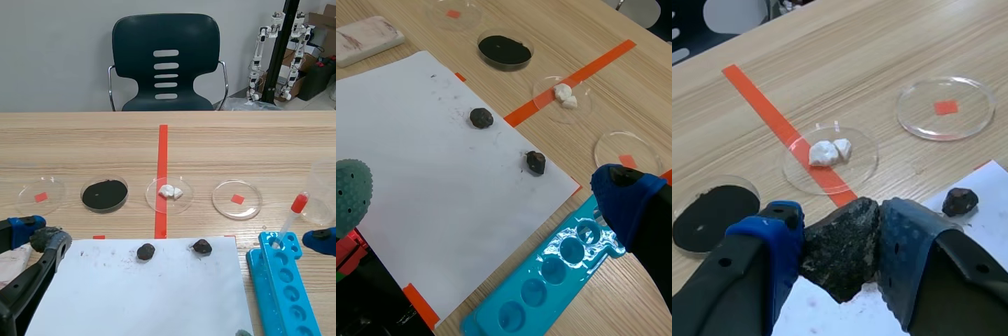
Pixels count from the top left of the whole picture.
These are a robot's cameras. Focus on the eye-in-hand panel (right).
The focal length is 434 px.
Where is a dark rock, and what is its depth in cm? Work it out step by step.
Location: (838, 248)
Endpoints: (804, 244), (878, 253)
Size in pixels = √((878 - 804)² + (253 - 244)²) = 75 px
Physical size ≈ 2.3 cm
Distance = focal length · physical size / size in pixels = 434 · 2.3 / 75 = 13.3 cm
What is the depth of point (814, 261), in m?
0.135
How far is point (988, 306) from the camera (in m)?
0.087
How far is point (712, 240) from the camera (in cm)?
37.7
